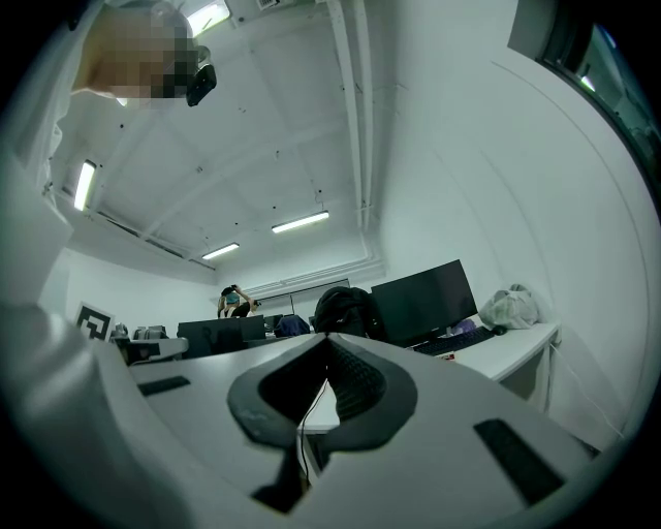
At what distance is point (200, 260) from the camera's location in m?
3.92

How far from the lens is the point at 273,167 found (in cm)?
212.3

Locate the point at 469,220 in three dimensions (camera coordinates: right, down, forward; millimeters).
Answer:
(943, -278, 837)

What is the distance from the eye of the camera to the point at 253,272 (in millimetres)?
4304

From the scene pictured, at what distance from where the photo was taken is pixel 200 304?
3.63m

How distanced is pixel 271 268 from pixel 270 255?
35.1 cm

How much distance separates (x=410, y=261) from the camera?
209.8 cm

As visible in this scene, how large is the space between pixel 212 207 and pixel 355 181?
8.670 feet

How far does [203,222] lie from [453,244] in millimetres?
4137

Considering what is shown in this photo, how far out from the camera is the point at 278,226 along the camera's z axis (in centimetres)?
278.3

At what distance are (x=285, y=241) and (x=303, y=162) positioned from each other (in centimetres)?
235.8

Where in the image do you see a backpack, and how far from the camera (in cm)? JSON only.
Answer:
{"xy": [348, 308], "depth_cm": 68.7}

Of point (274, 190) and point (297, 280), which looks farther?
point (297, 280)

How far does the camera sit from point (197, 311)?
3468mm

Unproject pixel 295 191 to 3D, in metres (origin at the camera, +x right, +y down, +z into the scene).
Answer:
(-0.649, -1.297, 2.722)

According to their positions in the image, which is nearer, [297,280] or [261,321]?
[261,321]

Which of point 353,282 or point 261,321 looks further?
point 353,282

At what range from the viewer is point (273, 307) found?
14.138 feet
